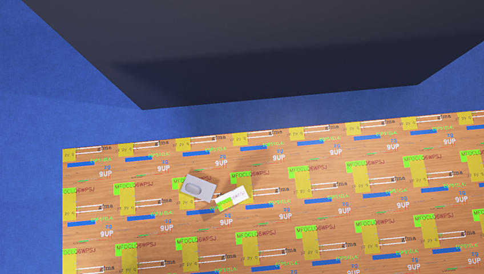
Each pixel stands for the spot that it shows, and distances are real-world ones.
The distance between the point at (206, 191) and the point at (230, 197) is 100mm.
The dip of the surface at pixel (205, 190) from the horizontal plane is 0 deg.
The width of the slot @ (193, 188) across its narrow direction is 26mm.
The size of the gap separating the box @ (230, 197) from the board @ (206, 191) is 14mm.
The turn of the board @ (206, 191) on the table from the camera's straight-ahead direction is 68 deg.
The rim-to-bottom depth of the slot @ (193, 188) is 12mm.
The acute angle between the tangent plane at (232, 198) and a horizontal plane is 0 deg.
